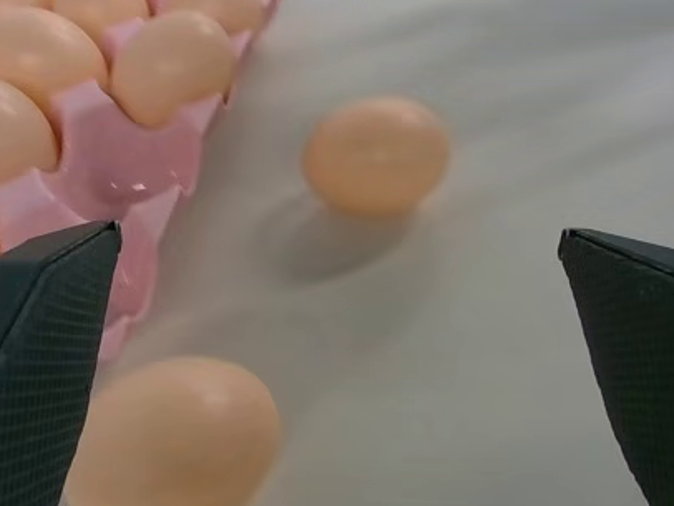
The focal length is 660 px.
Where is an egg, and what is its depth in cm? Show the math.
Pixel: (379, 153)
Edge pixels: (302, 155), (447, 155)
Span in pixels = 447 - 302 = 145 px
Real span ≈ 4.6 cm
Distance = focal length × real span / span in pixels = 660 × 4.6 / 145 = 20.9 cm
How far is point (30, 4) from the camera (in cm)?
25.7
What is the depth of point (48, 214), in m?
0.192
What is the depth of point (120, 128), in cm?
22.0
